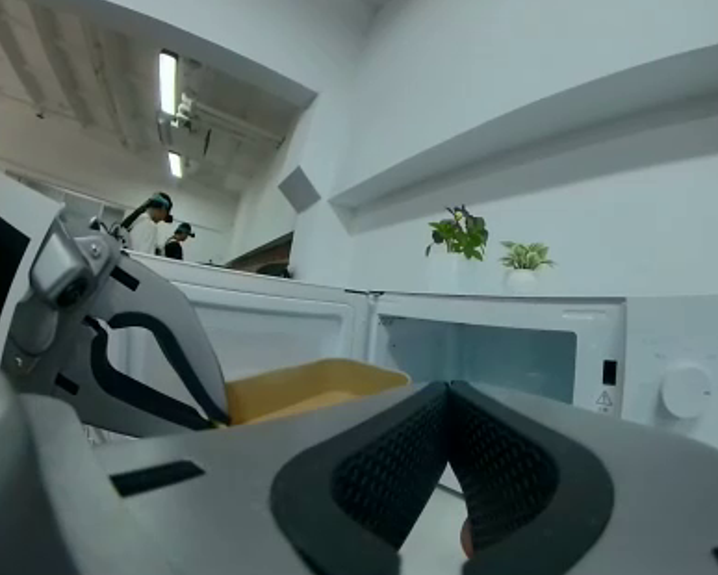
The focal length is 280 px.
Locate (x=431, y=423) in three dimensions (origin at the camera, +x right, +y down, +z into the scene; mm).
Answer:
(23, 48, 93)

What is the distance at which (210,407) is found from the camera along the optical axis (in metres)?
0.171

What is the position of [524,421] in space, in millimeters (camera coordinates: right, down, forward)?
(44, 40, 68)

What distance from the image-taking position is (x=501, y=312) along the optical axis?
26.9 cm

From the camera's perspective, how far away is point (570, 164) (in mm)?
511

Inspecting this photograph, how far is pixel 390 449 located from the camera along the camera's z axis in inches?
2.95

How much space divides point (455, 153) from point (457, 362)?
61.7cm

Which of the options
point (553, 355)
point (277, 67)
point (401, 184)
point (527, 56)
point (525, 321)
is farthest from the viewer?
point (277, 67)

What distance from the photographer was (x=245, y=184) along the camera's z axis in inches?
191.81

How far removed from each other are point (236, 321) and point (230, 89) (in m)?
3.765

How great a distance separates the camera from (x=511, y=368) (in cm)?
49.6

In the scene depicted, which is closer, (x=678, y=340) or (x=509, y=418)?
(x=509, y=418)

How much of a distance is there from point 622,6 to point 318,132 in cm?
142.2

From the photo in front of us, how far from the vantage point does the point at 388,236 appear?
46.07 inches

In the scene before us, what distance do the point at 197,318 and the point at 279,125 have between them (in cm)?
390.9

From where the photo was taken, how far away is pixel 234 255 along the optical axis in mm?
4739

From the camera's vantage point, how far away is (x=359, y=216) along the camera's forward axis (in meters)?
1.434

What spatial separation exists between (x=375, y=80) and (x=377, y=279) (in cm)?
101.5

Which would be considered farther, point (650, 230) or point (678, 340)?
point (650, 230)

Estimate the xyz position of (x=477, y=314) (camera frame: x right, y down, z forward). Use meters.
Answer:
(0.129, 0.033, 0.293)

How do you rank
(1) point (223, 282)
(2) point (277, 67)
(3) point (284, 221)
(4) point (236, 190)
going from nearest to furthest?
(1) point (223, 282)
(2) point (277, 67)
(3) point (284, 221)
(4) point (236, 190)

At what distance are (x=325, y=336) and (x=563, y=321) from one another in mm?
301

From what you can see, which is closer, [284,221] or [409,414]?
[409,414]
